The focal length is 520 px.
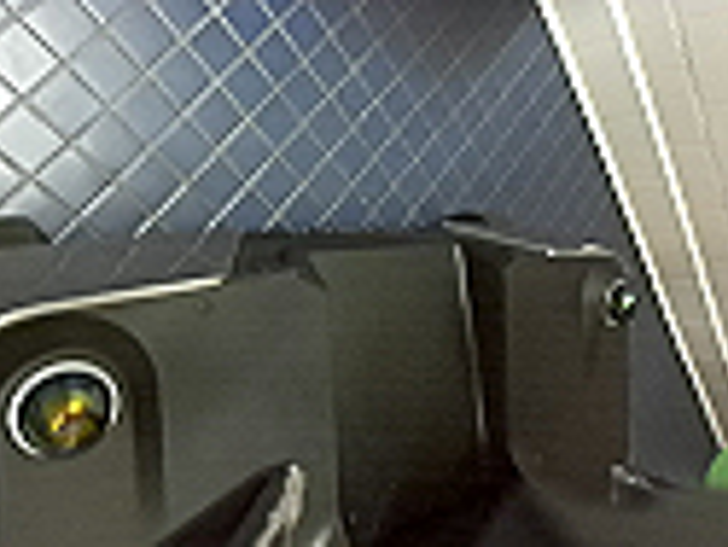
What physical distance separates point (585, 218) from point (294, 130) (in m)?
0.649

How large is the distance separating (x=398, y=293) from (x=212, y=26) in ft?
1.182

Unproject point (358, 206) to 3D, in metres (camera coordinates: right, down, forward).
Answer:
(-0.008, -0.090, 0.708)

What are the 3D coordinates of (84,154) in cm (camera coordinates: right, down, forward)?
(-27.6, -11.8, 51.1)

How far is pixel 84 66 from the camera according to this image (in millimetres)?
502

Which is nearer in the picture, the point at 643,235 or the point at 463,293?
the point at 463,293

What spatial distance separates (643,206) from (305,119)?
0.770 metres

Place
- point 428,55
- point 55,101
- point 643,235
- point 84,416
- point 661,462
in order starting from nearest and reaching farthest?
point 84,416
point 55,101
point 428,55
point 643,235
point 661,462

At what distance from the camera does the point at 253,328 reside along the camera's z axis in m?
0.340

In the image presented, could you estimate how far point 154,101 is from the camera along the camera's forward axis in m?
0.542

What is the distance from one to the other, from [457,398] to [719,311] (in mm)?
978

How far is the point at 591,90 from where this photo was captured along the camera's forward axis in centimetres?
94.6

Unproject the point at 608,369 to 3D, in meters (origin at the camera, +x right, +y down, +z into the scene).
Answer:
(0.271, 0.107, 0.581)

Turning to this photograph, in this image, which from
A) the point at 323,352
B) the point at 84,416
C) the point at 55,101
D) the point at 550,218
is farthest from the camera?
the point at 550,218

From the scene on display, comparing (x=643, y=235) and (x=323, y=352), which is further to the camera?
(x=643, y=235)

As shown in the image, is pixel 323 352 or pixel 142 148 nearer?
pixel 323 352

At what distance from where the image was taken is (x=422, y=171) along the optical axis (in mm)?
765

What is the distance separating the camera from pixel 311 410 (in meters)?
0.365

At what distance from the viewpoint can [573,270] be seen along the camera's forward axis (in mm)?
544

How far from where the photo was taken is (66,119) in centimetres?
49.9

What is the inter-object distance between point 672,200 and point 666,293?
29.5 centimetres

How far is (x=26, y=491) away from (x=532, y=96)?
0.878 m

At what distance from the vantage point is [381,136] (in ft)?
2.345
